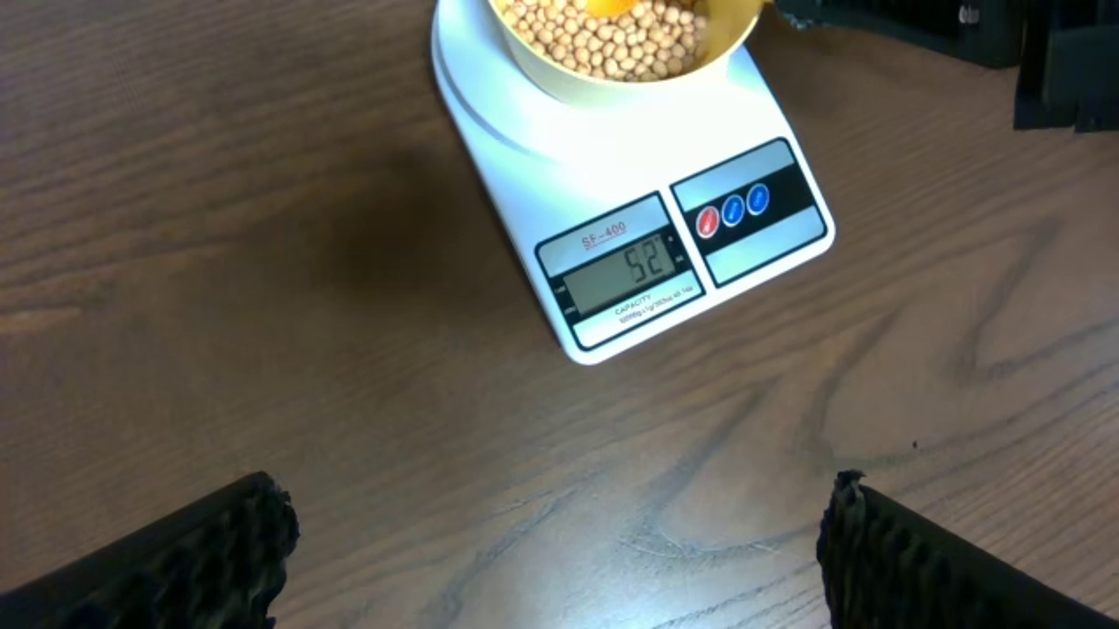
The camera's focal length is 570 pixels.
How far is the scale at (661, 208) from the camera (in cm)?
29.4
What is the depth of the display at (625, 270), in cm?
27.7
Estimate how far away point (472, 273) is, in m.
0.283
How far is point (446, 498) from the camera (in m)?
0.264
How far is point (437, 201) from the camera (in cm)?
28.7
